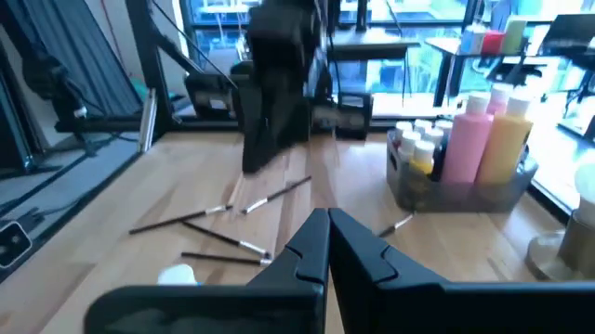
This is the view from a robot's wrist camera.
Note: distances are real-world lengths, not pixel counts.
point (277, 49) to point (475, 181) dist ... 36.4 centimetres.
depth at point (563, 177) ... 51.1 centimetres.
distance from camera to point (196, 173) ... 56.4 centimetres.
point (277, 49) distance from lens ... 25.2 centimetres.
measured depth of point (475, 181) ... 45.1 centimetres.
point (441, 16) depth estimate ... 311.4 centimetres.
point (50, 122) observed depth ... 255.2 centimetres.
point (357, 261) z-depth ... 6.9 centimetres.
